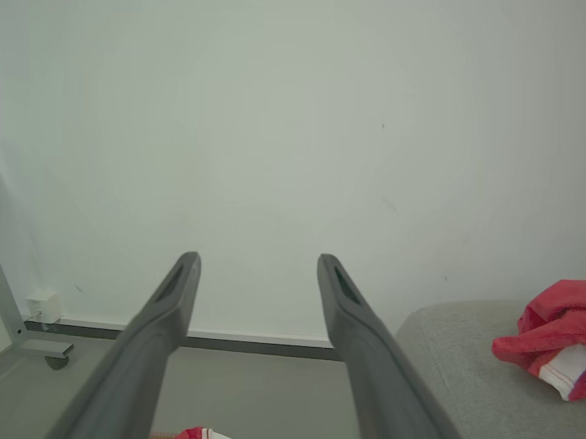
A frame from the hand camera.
Weighing the point at [475, 80] against the point at [60, 134] for camera distance, the nearer is the point at [475, 80].
Measured in 3D, the distance from the point at [321, 172] to the point at [418, 110] is 215 mm.
The point at [60, 134] and the point at [439, 129] sit about 886 mm from each other.
From where the picture was taken, the point at [541, 160] is about 608 mm away.
The distance between the lens and the point at [439, 129] is 619 mm.
From the viewpoint of this photo, the point at [321, 172] is 670 mm away.
Relative to the camera, the point at [528, 69] sits at a depth of 572 mm.
